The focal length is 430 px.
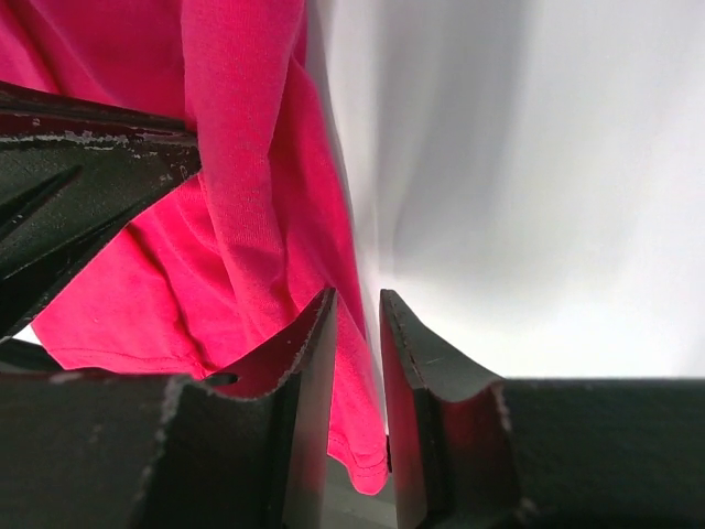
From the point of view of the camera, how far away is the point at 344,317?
16.2 cm

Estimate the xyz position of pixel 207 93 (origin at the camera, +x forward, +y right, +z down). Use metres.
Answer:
(0.120, -0.039, -0.046)

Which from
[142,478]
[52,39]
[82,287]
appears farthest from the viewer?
[82,287]

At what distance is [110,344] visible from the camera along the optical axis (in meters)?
0.22

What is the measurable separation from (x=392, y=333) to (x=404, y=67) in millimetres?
80

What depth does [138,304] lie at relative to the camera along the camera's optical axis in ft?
0.65

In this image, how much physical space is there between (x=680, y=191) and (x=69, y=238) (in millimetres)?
174

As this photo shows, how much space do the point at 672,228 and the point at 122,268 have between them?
0.673 feet

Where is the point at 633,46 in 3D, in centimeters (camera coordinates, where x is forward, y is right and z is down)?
(11.2, 7.3, -5.4)

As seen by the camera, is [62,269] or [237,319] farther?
[237,319]

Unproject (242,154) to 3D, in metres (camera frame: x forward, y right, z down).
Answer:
(0.128, -0.032, -0.031)

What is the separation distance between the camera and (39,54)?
0.15 metres

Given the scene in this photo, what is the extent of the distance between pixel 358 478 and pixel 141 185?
0.16 m

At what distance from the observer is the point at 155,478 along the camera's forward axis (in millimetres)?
32

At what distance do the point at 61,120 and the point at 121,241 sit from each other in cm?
8.3

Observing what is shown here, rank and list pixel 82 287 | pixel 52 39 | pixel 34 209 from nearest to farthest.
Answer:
1. pixel 34 209
2. pixel 52 39
3. pixel 82 287

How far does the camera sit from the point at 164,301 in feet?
0.64

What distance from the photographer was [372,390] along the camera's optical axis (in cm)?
18.4

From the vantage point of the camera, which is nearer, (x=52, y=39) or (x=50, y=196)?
(x=50, y=196)

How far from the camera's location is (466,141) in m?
0.14

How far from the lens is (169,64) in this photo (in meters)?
0.14

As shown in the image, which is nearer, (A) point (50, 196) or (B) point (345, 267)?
(A) point (50, 196)

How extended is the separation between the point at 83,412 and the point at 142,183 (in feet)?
0.35
